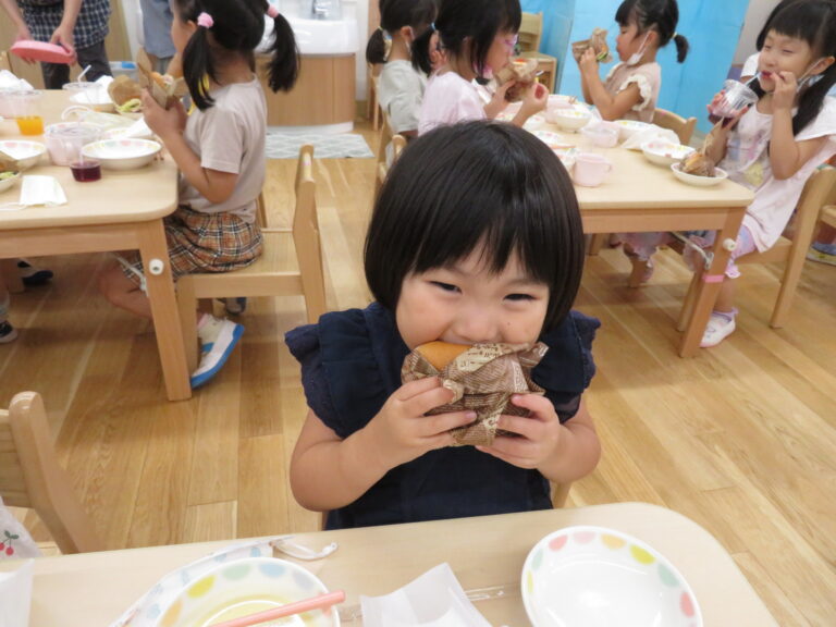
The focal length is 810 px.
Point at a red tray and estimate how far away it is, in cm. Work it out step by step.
Pixel: (41, 51)
Edges: (11, 47), (74, 58)
Apparent size = sqrt((74 - 11)^2 + (58 - 47)^2) = 64 px
Physical size ≈ 19.8 cm
Distance = focal length * physical size / apparent size = 810 * 19.8 / 64 = 250.6 cm
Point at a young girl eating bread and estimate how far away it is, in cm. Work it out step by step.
Pixel: (463, 291)
Edges: (391, 523), (515, 127)
Apparent size = sqrt((515 - 391)^2 + (523 - 127)^2) = 415 px
Physical size ≈ 40.7 cm
Distance = focal length * physical size / apparent size = 810 * 40.7 / 415 = 79.4 cm
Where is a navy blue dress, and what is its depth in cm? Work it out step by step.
Pixel: (440, 475)
Edges: (303, 385), (568, 418)
Apparent size = sqrt((568 - 303)^2 + (418 - 385)^2) = 267 px
Physical size ≈ 31.2 cm
Distance = focal length * physical size / apparent size = 810 * 31.2 / 267 = 94.7 cm
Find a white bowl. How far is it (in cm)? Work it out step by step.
Pixel: (122, 152)
Edges: (82, 154), (159, 150)
Apparent size = sqrt((159 - 82)^2 + (154 - 150)^2) = 77 px
Physical size ≈ 16.0 cm
Distance = focal length * physical size / apparent size = 810 * 16.0 / 77 = 168.3 cm
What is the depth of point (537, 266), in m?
0.77
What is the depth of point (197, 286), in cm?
174.8
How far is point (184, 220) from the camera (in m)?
1.79
